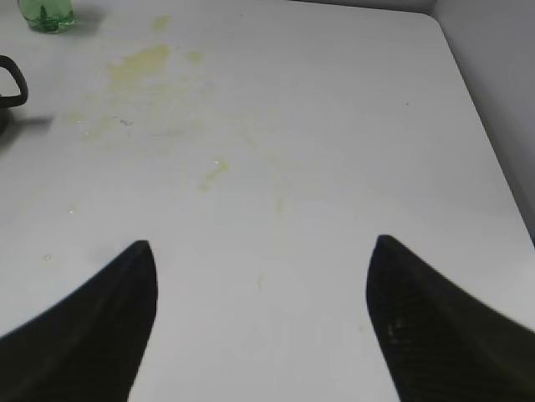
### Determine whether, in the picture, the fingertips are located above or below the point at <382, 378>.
above

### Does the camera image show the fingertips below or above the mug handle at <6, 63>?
below

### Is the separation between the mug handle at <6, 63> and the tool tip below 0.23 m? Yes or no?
no

